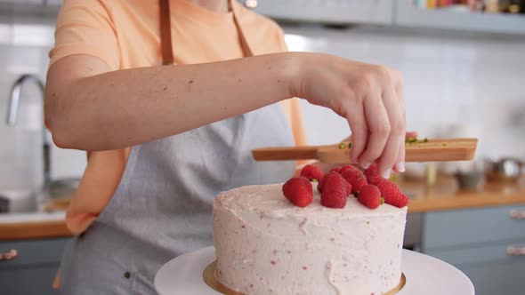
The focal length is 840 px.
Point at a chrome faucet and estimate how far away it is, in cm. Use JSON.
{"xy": [14, 113], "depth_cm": 206.0}
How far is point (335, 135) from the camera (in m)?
2.73
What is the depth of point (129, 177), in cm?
131.0
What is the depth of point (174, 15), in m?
1.41
